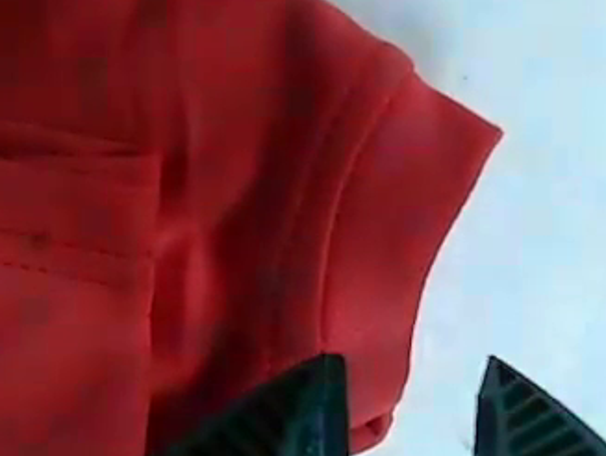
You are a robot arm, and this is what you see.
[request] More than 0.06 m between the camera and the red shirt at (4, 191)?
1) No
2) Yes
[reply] 2)
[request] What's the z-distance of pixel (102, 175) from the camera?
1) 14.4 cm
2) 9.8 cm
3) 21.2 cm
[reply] 1)
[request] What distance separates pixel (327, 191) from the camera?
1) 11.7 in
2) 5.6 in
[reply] 2)
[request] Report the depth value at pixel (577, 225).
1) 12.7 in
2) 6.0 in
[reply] 2)
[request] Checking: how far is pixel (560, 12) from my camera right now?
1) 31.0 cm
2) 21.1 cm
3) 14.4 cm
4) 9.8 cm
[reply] 3)
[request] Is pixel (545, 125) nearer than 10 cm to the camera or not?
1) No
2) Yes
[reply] 1)
